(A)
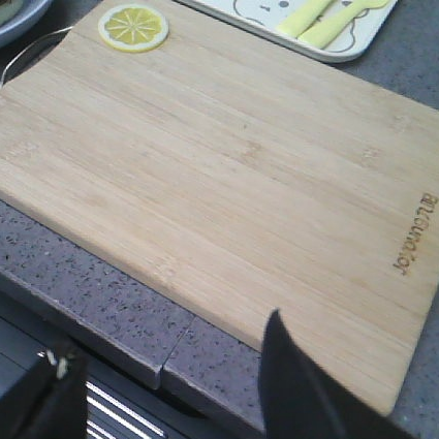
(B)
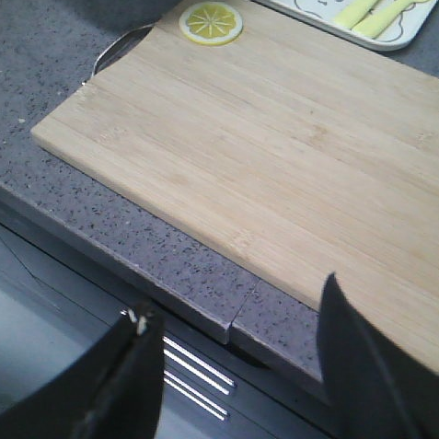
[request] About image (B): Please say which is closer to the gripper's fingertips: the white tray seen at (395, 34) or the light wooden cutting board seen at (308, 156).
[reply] the light wooden cutting board
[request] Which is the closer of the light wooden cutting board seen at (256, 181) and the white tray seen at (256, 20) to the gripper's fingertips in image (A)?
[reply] the light wooden cutting board
